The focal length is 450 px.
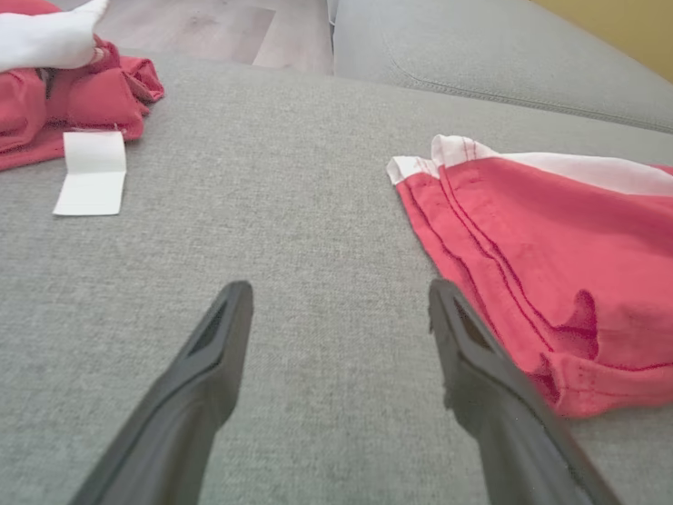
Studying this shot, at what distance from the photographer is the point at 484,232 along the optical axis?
204 millimetres

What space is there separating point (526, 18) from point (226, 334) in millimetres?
999

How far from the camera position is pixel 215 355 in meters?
0.081

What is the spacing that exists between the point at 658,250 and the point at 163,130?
0.849 feet

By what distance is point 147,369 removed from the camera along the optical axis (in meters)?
0.142

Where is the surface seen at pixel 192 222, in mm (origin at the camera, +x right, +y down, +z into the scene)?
(-62, -13, 193)

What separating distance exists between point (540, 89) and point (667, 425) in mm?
544

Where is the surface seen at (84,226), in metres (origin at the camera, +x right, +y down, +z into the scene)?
(-0.103, -0.011, 0.182)

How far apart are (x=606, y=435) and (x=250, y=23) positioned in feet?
6.763

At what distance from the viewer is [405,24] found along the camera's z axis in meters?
0.740

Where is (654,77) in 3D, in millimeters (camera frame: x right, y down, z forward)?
(545, -300, 746)

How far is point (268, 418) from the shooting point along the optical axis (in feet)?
0.448

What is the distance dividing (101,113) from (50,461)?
0.171 m

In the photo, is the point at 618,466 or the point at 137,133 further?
the point at 137,133

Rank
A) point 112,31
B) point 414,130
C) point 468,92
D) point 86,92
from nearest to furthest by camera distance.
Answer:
point 86,92 < point 414,130 < point 468,92 < point 112,31

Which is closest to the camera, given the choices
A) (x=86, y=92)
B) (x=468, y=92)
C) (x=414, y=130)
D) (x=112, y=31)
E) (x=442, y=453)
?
(x=442, y=453)

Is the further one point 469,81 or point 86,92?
point 469,81

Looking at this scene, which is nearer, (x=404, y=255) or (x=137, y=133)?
(x=404, y=255)

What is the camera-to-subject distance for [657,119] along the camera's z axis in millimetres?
608

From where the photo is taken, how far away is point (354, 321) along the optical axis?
0.167 meters

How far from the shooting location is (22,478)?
11.5 cm

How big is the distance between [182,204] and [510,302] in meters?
0.147

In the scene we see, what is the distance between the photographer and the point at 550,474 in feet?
0.201
